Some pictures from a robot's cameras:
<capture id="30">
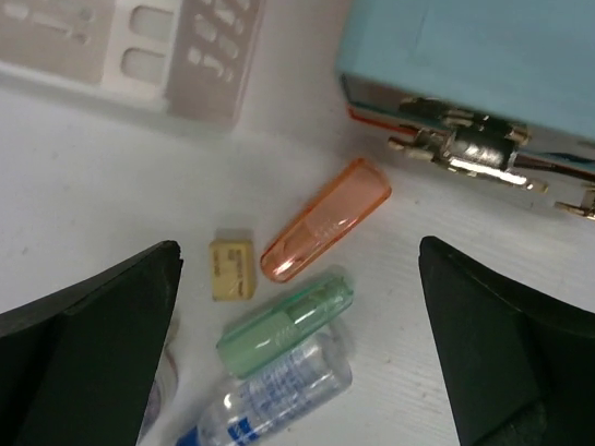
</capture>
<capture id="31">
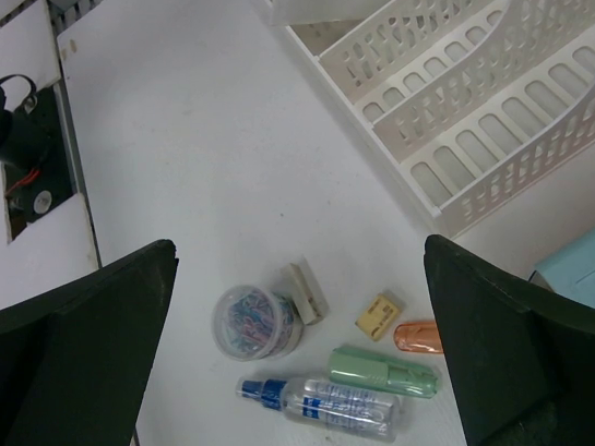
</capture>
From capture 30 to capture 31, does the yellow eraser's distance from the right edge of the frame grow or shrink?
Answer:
shrink
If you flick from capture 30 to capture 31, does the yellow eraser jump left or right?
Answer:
right
